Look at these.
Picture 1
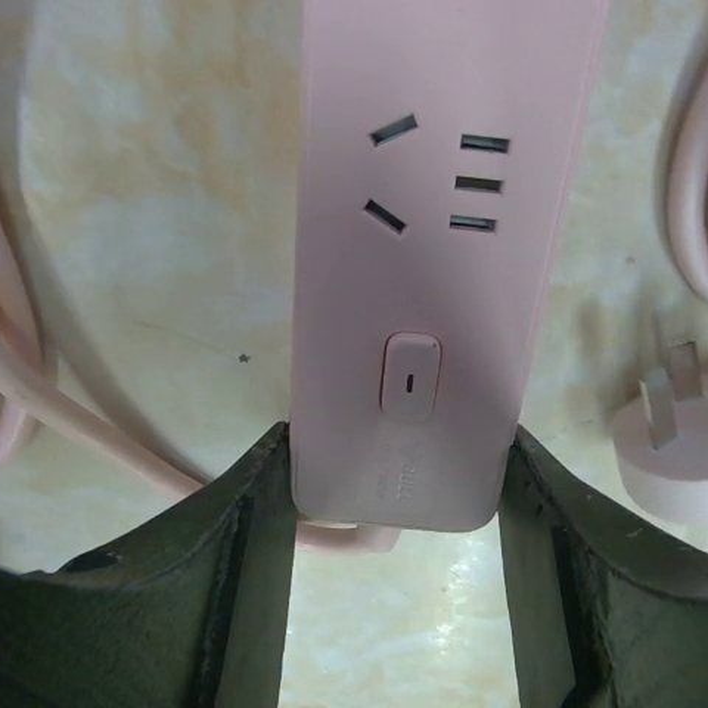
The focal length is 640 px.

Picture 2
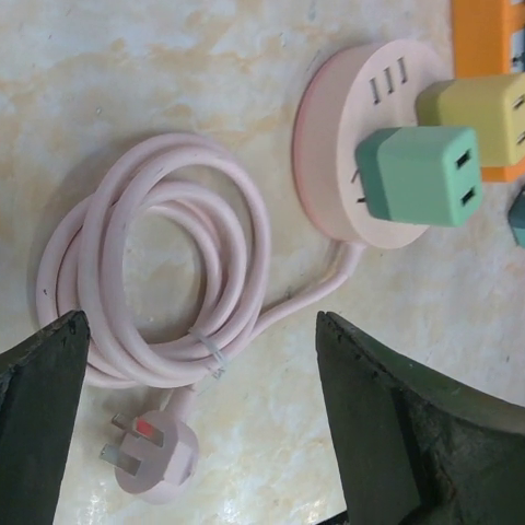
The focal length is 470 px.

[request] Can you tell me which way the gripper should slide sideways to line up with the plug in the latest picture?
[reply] left
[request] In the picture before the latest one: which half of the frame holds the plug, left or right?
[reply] right
